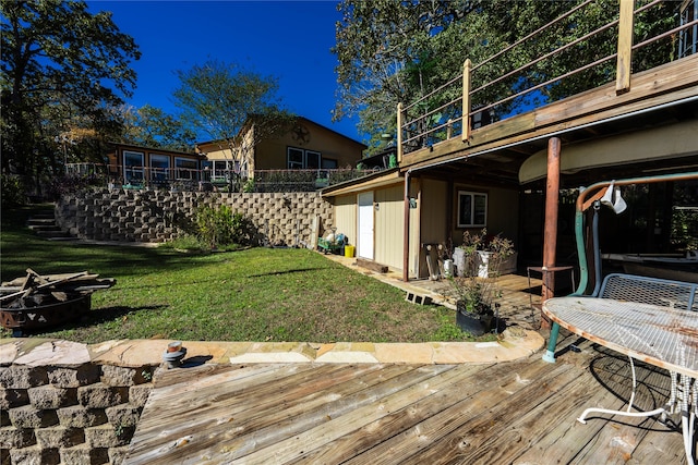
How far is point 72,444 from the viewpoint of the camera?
2787 millimetres

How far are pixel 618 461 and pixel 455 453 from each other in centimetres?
90

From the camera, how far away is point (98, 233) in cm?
1024

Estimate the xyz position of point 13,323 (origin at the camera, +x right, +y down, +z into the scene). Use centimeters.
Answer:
(-378, 103, 317)

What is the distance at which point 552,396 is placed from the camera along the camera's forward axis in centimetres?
214

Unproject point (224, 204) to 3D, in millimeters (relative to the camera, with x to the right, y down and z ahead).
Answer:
(-5052, -1147, 11375)

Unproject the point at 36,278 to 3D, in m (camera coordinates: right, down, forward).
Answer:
(-4.00, 0.59, 3.60)

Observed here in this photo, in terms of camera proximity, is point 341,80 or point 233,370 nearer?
point 233,370

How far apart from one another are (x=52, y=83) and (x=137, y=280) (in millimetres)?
17144

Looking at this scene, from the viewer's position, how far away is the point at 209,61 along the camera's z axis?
14.0 m

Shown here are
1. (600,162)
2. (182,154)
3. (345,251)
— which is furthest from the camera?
(182,154)

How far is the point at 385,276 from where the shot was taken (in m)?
6.64

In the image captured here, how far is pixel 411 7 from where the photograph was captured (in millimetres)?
11727

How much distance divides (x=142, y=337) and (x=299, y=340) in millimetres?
1810

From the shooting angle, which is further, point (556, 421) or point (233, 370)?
point (233, 370)

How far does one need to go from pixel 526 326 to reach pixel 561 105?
2615 mm

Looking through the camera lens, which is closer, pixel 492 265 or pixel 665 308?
pixel 665 308

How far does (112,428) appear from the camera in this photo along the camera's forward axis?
2.75 m

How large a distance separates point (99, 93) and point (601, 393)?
2288cm

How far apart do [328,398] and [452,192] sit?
561 centimetres

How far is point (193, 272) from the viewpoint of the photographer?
6438mm

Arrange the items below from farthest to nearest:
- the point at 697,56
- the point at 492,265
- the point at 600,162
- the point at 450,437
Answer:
the point at 492,265 > the point at 600,162 > the point at 697,56 > the point at 450,437

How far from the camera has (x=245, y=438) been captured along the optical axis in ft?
5.69
